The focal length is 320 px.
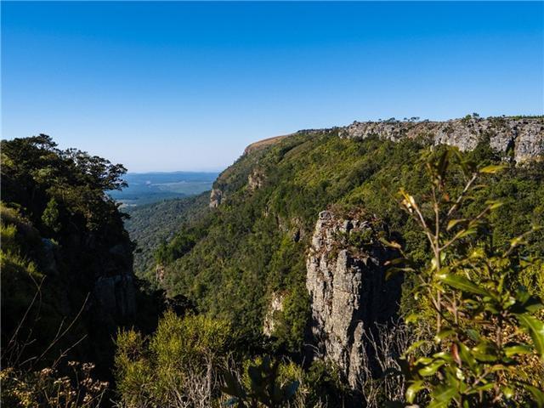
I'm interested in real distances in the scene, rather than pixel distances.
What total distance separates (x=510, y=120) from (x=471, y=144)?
793 centimetres

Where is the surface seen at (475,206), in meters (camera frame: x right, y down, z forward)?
(23.10, 0.34, 35.88)

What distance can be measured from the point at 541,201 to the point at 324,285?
27168 mm

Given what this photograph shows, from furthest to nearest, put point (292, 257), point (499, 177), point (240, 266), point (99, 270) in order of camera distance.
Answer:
point (240, 266) → point (292, 257) → point (499, 177) → point (99, 270)

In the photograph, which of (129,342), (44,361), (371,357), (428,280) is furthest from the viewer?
(371,357)

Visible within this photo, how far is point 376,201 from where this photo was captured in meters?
52.6

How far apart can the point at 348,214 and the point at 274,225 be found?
145ft

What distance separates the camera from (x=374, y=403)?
4.29m

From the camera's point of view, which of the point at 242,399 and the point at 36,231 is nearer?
the point at 242,399

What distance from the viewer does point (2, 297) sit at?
7699mm

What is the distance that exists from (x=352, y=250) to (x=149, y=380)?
23.2 meters

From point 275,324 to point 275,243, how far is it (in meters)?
30.2

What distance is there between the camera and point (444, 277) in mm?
1654

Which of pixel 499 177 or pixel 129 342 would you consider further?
pixel 499 177

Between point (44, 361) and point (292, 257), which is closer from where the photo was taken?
point (44, 361)

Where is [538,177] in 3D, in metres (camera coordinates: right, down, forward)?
(34.69, -3.49, 41.16)

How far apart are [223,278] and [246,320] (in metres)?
17.7

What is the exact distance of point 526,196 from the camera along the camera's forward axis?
38.6 meters

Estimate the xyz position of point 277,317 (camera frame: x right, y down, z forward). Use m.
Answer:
(0.71, 14.54, 40.50)

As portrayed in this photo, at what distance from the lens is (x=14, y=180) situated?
21844 millimetres

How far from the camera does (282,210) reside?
74.8 meters

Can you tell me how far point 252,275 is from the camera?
209ft

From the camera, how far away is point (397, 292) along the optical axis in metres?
36.2
